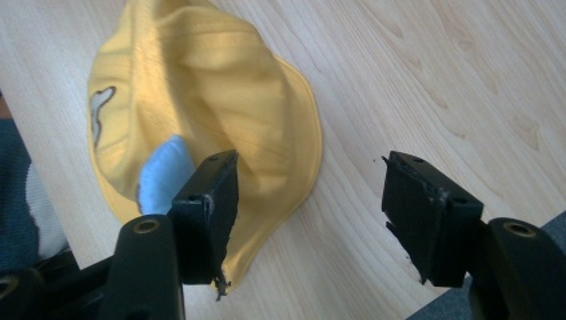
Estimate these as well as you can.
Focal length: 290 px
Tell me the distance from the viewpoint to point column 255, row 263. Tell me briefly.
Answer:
The z-distance from the camera to point column 255, row 263 is 9.5 inches.
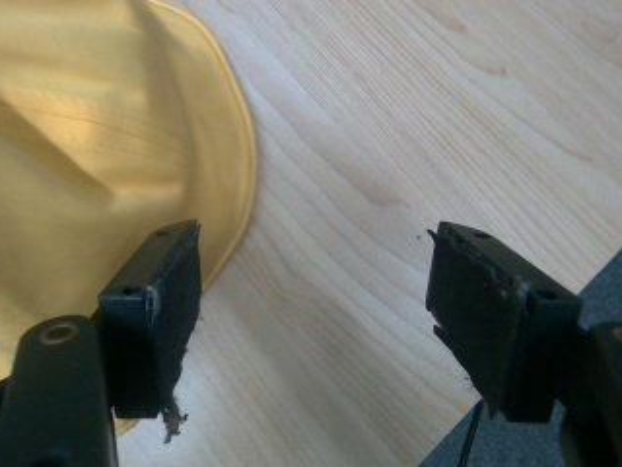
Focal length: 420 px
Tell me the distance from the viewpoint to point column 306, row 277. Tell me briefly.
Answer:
The z-distance from the camera to point column 306, row 277 is 7.9 inches.
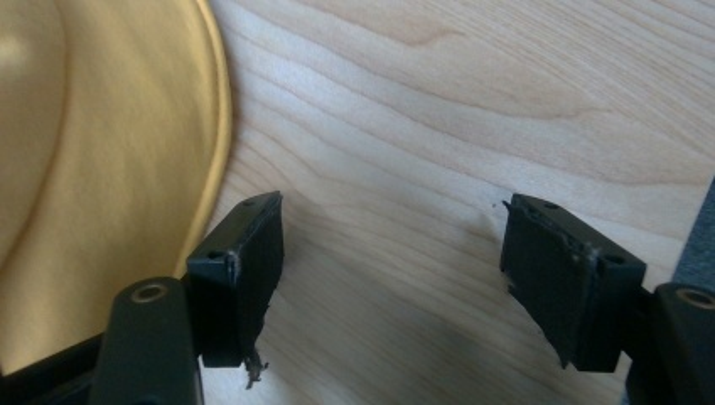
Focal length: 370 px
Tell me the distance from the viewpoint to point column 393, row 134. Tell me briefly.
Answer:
The z-distance from the camera to point column 393, row 134 is 4.5 inches.
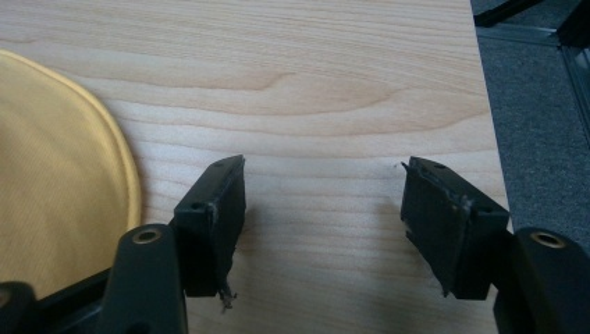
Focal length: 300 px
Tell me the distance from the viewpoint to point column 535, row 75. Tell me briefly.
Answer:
The z-distance from the camera to point column 535, row 75 is 37.3 inches.
